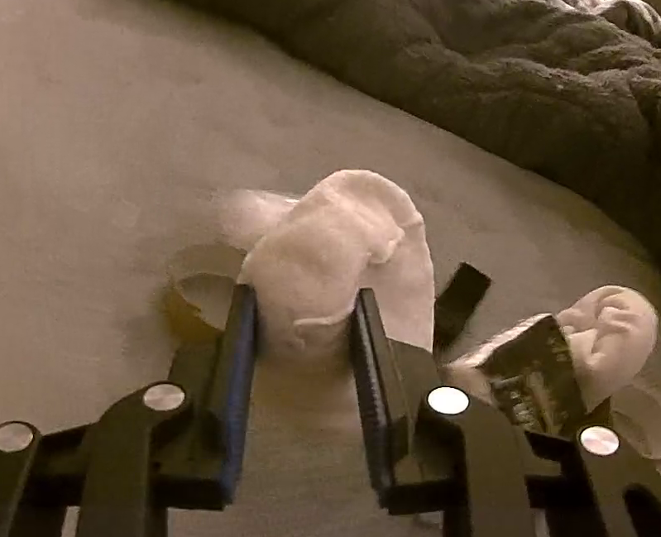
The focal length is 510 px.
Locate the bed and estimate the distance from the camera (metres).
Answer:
(43, 121), 0.265 metres

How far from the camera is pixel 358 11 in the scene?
14.37 inches

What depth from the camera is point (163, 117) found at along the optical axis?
0.977ft

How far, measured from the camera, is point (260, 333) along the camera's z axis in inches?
4.60

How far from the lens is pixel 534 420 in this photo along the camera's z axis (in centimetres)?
16.9

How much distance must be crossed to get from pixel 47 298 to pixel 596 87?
39.2 centimetres

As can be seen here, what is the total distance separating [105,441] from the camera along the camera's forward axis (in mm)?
70

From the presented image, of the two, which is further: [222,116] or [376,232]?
[222,116]

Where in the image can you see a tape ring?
(200, 300)

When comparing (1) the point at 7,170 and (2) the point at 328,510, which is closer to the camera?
(2) the point at 328,510

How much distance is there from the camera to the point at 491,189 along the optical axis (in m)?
0.349

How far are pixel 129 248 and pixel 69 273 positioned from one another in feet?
0.104

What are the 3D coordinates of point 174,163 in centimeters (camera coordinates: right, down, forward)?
(-8.8, -5.8, 27.3)

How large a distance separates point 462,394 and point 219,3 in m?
0.424

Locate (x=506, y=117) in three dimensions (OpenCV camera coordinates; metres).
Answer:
(0.137, -0.112, 0.362)

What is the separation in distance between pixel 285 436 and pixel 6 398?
4.34 inches

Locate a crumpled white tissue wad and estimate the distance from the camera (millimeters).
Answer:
[341,255], 118 millimeters

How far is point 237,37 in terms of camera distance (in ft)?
1.307

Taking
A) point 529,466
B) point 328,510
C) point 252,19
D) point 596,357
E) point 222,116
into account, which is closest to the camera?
point 529,466

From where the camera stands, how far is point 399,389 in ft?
0.291
